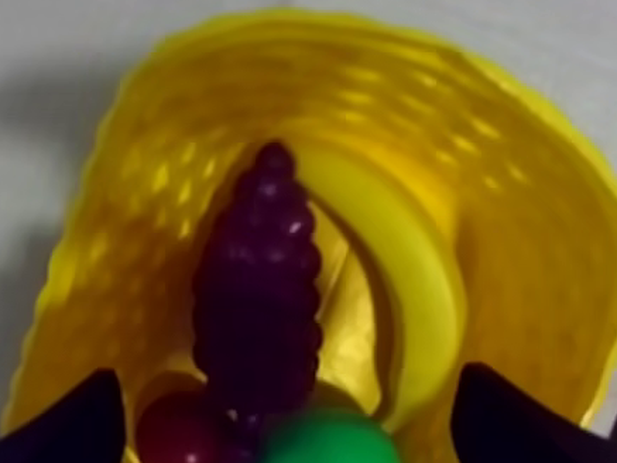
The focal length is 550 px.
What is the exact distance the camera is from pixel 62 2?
24.4 cm

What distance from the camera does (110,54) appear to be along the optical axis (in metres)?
0.242

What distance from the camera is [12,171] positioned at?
243mm

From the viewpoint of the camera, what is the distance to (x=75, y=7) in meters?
0.244

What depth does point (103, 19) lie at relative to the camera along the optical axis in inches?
9.57

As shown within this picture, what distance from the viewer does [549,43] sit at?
0.810 ft

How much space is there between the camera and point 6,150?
0.244 metres

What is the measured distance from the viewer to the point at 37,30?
0.244 metres

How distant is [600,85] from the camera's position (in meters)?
0.246
